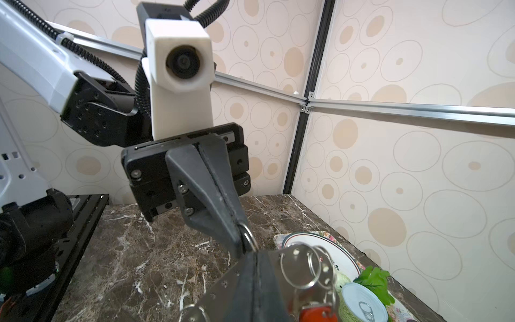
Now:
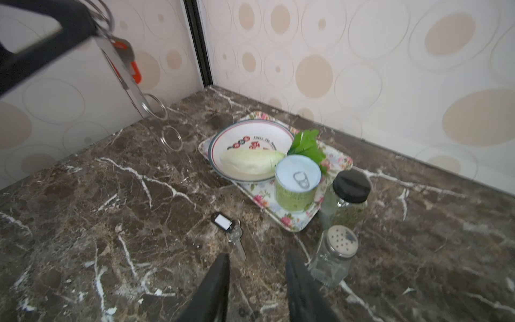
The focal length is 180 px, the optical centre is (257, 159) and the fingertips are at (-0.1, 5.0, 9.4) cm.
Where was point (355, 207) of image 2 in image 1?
out of view
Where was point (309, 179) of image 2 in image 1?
[375, 315]
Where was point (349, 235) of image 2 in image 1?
out of view
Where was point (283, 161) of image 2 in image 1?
[349, 285]
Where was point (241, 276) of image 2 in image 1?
out of view
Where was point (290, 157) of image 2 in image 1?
[357, 285]
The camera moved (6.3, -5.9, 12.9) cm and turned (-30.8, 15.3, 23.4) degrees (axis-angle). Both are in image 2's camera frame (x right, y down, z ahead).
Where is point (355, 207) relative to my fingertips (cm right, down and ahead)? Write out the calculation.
In image 1: out of view, so can't triangulate
Depth by eye ~ 22.8 cm
Right of the camera ~ 12.4 cm
Down from the camera ~ 5.7 cm
From the fingertips = (right, down, depth) - fingertips = (12.4, 5.7, 22.8) - (-0.1, 5.0, 9.4) = (12.5, 0.7, 13.4) cm
Between the fingers? no
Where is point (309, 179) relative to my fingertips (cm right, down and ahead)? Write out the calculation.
In image 1: (375, 315)
Lens distortion: small, but non-square pixels can throw off triangulation
Depth by eye ~ 28.8 cm
Right of the camera = (x - centre x) * depth / focal length = (309 - 257) * 28.8 / 180 = 8.3 cm
Down from the camera = (y - centre y) * depth / focal length = (179 - 159) * 28.8 / 180 = 3.2 cm
From the fingertips = (right, down, depth) - fingertips = (8.3, 3.2, 28.8) - (-0.1, 5.0, 9.4) = (8.4, -1.8, 19.4) cm
Between the fingers? no
